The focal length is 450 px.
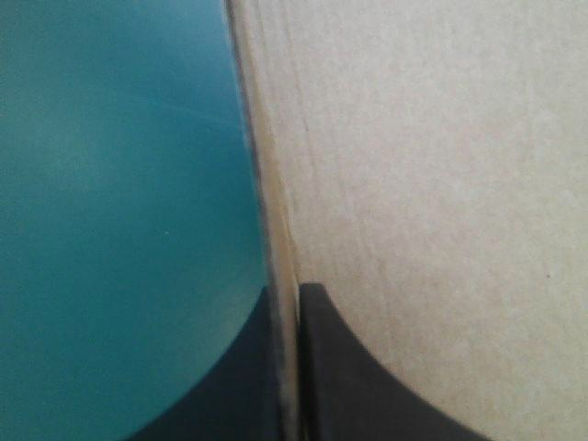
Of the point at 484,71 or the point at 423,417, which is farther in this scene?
the point at 484,71

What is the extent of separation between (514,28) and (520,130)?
4.0 centimetres

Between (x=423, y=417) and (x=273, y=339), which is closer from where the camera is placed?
(x=423, y=417)

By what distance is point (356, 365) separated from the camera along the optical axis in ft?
0.26

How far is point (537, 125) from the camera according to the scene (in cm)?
17.9

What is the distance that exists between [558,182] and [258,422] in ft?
0.54

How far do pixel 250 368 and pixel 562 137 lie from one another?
15.9 cm

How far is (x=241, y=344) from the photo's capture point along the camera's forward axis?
0.09 metres

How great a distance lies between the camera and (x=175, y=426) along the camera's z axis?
6.2cm

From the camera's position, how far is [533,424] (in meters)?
0.19

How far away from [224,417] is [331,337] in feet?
0.10

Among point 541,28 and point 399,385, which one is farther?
point 541,28

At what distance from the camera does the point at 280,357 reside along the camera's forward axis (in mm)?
85

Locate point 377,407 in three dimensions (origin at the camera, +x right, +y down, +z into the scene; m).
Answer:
(0.012, 0.030, 0.066)

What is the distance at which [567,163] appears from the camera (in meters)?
0.18

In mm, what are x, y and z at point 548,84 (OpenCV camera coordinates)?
(99, -44, 177)

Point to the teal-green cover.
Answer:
(119, 230)

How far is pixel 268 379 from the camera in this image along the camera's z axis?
75 mm
